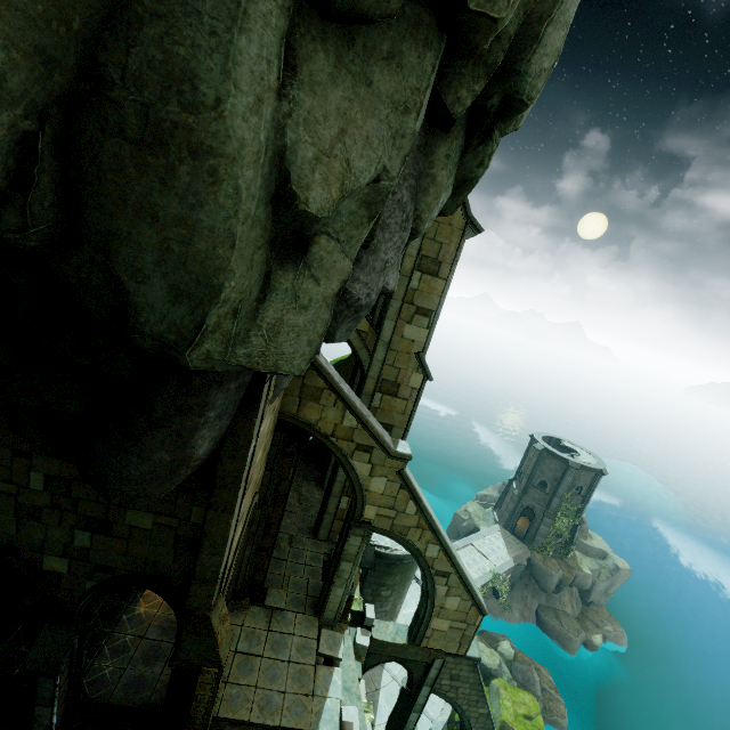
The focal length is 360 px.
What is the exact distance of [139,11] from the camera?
125 inches

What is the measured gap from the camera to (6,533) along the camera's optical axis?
7719 millimetres

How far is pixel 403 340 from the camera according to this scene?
15391mm

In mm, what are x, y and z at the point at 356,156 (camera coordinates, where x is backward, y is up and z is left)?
(-4809, 2742, 113)

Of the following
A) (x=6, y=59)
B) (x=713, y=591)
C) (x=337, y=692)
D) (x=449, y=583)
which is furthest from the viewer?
(x=713, y=591)

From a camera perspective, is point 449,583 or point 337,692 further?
point 449,583

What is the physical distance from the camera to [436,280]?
583 inches

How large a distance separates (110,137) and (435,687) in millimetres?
19958

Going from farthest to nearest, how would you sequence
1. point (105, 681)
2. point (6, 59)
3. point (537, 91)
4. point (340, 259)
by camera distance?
point (105, 681) → point (537, 91) → point (340, 259) → point (6, 59)

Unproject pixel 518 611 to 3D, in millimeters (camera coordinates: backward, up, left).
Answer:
(-33812, -22876, -14212)

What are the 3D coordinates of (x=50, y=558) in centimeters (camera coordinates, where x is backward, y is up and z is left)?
(-793, -420, 683)

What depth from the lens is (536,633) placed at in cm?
3359

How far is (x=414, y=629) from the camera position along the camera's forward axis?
14.3m

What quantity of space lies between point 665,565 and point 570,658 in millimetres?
47742

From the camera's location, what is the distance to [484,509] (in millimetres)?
42688

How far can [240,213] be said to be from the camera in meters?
4.11

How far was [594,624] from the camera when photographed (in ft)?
113

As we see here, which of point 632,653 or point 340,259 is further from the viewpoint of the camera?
point 632,653

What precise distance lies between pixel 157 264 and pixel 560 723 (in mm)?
37145

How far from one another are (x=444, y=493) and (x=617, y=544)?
3983 centimetres

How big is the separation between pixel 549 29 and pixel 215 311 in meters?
7.49

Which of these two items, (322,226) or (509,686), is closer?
(322,226)

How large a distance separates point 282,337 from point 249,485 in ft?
15.3
